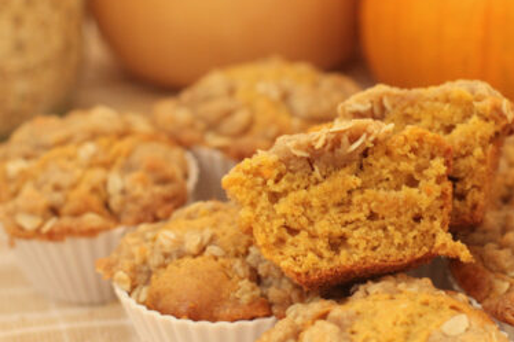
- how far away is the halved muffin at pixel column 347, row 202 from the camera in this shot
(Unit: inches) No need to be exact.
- 18 inches.
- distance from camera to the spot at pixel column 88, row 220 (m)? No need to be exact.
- 0.54 meters.
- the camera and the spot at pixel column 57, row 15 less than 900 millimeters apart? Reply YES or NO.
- YES.
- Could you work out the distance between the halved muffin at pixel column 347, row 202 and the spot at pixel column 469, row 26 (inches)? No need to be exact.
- 8 inches.
